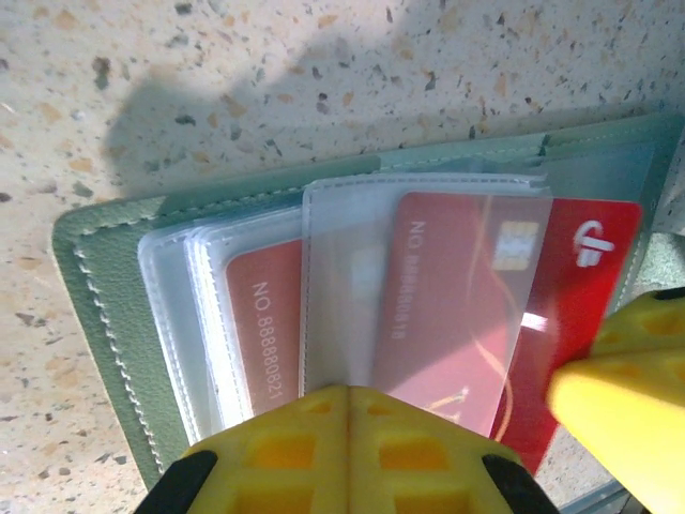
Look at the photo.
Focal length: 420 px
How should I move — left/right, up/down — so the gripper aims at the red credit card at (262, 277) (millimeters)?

15 left, 35 up

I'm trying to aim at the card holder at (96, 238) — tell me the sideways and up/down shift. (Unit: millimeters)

41 left, 45 up

